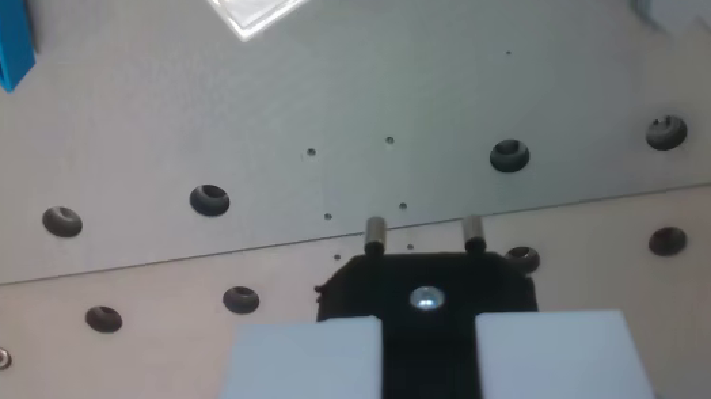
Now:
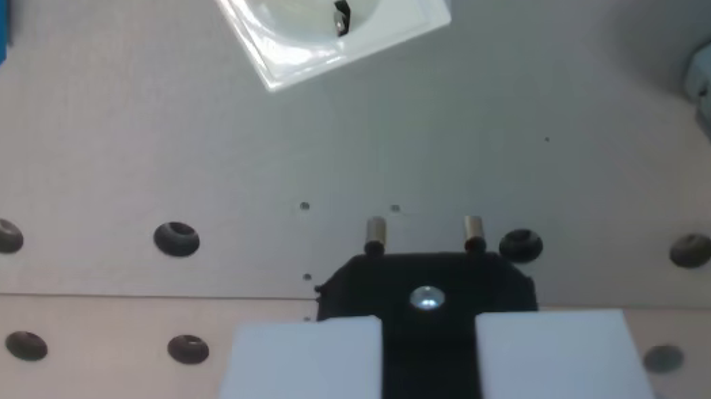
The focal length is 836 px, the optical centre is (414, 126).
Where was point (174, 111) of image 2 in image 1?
[182, 86]
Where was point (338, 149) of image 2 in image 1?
[328, 95]
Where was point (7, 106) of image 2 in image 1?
[45, 106]
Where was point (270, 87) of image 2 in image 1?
[243, 37]
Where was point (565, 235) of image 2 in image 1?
[546, 139]
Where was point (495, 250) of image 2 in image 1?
[488, 164]
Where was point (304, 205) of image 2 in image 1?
[310, 151]
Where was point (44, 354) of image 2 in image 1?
[119, 325]
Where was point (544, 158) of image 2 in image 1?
[510, 70]
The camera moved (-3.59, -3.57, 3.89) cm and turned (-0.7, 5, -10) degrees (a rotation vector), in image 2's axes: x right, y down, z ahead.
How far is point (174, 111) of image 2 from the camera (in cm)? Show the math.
In image 1: (182, 86)
Lens distortion: small
With the camera's turn undone = (182, 86) rotated by (0.7, -5, 10) degrees = (113, 27)
Shift in y = 27 - 111 = -84 px
Pixels from centre = 27 - 126 = -99 px
Depth = (focal length · move down - pixels from centre · move ahead) / shift = (836 · (-3.57) - (-99) · 3.89) / (-84) = (-2984.52 - (-385.11)) / (-84) = -2599.41 / (-84) = 30.9 cm
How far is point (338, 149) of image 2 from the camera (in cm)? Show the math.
In image 1: (328, 95)
Lens distortion: small
With the camera's turn undone = (328, 95) rotated by (0.7, -5, 10) degrees = (261, 63)
Shift in y = 63 - 149 = -86 px
Pixels from centre = 63 - 126 = -63 px
Depth = (focal length · move down - pixels from centre · move ahead) / shift = (836 · (-3.57) - (-63) · 3.89) / (-86) = (-2984.52 - (-245.07)) / (-86) = -2739.45 / (-86) = 31.9 cm
